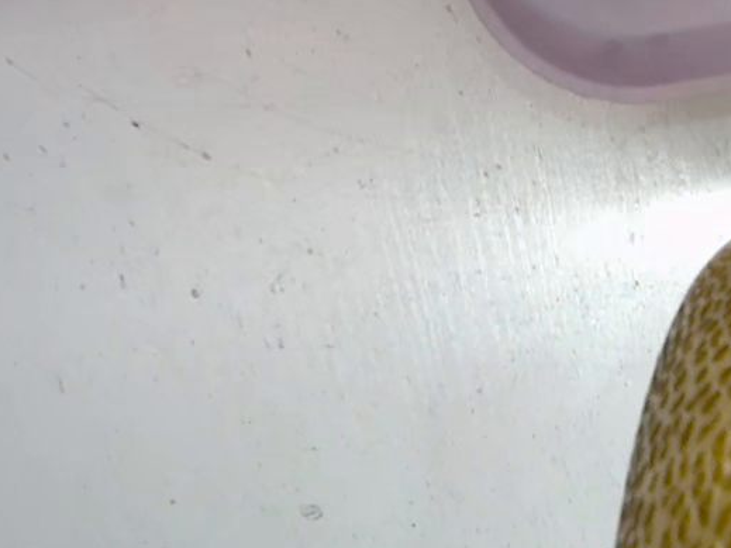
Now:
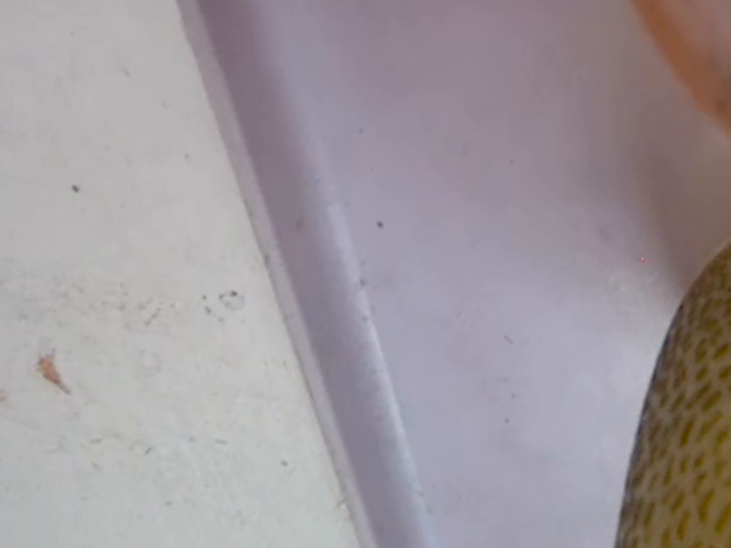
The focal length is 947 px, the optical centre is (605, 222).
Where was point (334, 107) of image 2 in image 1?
out of view
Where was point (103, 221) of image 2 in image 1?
out of view
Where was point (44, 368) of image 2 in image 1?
out of view
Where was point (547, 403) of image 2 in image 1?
out of view
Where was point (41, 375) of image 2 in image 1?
out of view
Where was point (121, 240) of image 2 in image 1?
out of view
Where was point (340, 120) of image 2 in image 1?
out of view
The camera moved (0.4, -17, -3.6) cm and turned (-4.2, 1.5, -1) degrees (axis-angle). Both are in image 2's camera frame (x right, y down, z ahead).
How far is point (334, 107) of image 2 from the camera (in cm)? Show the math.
In image 1: out of view, so can't triangulate
Estimated depth ~ 14.8 cm
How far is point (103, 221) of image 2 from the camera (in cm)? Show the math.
In image 1: out of view, so can't triangulate
Estimated depth ~ 16.0 cm
